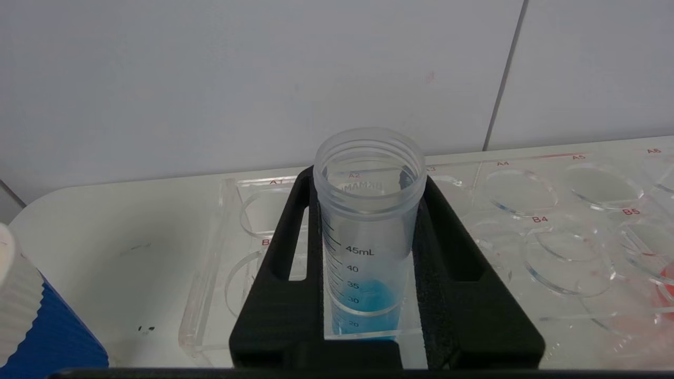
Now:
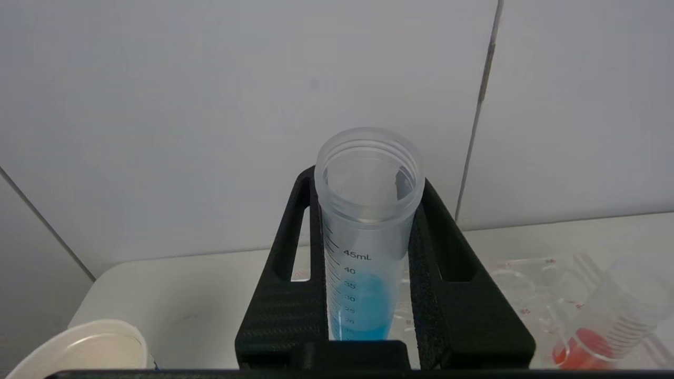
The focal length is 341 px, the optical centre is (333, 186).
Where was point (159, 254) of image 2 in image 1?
[108, 179]
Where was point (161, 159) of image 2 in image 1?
[89, 30]
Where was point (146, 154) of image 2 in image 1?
[67, 21]
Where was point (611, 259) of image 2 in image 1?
out of view
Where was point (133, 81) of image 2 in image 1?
out of view
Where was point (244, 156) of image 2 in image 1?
[203, 27]
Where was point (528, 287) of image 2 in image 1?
[583, 211]
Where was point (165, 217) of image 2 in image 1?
[108, 123]
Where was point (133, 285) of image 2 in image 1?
[71, 212]
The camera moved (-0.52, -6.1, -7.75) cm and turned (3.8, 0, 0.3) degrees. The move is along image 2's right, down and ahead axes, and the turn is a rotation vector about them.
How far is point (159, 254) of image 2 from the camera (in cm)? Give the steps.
In image 1: (108, 179)
Lens distortion: small
Corrected for the turn = (108, 179) rotated by (-3.8, 0, -0.3) degrees = (108, 203)
Parallax in x = 108 - 159 = -51 px
Pixels from centre = 108 - 333 = -225 px
Depth = (focal length * move right - pixels from centre * move ahead) / parallax = (341 * (-0.52) - (-225) * (-7.75)) / (-51) = (-177.32 - 1743.75) / (-51) = -1921.07 / (-51) = 37.7 cm
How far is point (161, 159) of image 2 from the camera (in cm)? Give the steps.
In image 1: (89, 30)
Lens distortion: small
Corrected for the turn = (89, 30) rotated by (-3.8, 0, -0.3) degrees = (95, 58)
Parallax in y = 58 - 159 = -101 px
Pixels from centre = 58 - 186 = -128 px
Depth = (focal length * move down - pixels from centre * move ahead) / parallax = (341 * (-6.1) - (-128) * (-7.75)) / (-101) = (-2080.1 - 992) / (-101) = -3072.1 / (-101) = 30.4 cm
